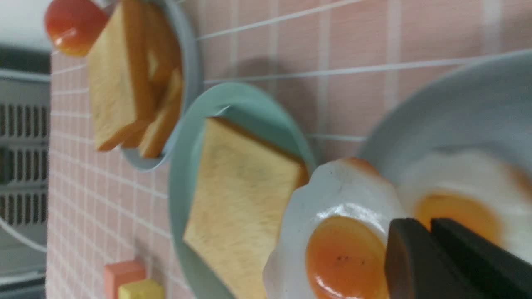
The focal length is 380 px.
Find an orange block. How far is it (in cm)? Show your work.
Position in the image: (124, 272)
Edges: (104, 283), (145, 275)
Size in pixels = sqrt((145 - 104)^2 + (283 - 275)^2) = 42 px
Physical size: about 4.6 cm
Depth = focal length * physical size / size in pixels = 380 * 4.6 / 42 = 41.6 cm
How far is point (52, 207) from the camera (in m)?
0.80
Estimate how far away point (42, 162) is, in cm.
102.2
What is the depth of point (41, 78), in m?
1.07
